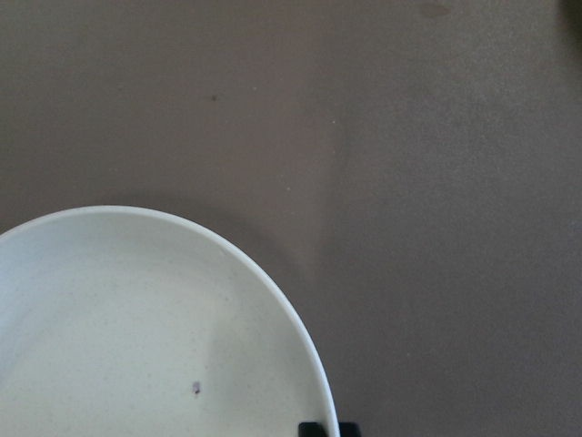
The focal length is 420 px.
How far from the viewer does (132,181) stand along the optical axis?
20.7 cm

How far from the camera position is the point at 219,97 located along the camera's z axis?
0.685 ft

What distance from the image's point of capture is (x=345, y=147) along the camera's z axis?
189mm

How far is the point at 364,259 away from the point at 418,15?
0.119 metres

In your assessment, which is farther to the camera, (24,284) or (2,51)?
(2,51)

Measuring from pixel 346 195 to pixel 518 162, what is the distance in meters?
0.071

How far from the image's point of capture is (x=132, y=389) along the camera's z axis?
17.6 centimetres

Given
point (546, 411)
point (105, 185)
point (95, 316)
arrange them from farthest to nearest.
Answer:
point (105, 185), point (95, 316), point (546, 411)

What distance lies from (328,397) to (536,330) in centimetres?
8.2

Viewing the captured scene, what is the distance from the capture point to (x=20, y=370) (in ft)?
0.612

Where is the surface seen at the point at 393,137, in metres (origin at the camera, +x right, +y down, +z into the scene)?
(0.045, -0.035, 0.186)

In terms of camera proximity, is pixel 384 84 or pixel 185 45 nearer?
pixel 384 84

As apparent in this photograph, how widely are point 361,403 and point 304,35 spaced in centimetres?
16.9

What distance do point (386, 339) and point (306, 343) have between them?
3.5 cm

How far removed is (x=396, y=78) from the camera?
0.192 m

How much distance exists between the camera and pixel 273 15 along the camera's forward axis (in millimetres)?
215

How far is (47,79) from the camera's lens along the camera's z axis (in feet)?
0.768

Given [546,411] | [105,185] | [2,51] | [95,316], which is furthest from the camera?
[2,51]

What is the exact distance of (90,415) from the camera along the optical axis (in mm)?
176

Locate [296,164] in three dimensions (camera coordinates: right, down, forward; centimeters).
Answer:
(0.2, -2.4, 19.2)

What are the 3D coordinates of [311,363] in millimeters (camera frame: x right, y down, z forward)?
(7, 52, 150)

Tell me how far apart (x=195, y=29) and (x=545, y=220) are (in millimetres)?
190

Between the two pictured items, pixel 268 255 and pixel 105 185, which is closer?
pixel 268 255
